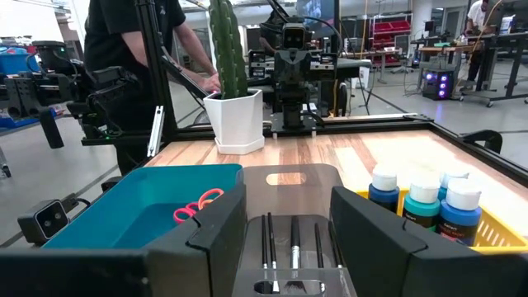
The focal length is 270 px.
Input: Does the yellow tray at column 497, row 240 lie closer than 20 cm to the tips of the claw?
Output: No.
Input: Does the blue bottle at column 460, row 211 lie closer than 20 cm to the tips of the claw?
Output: No.
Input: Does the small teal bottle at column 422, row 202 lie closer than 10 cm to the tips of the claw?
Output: No.
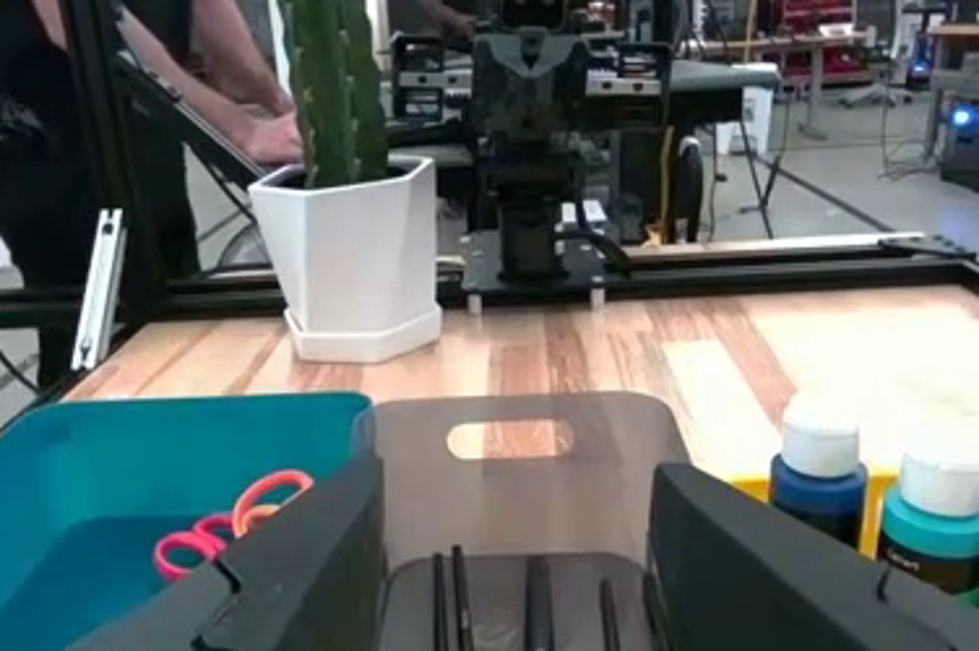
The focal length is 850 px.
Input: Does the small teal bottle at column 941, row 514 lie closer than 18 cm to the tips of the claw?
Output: No.
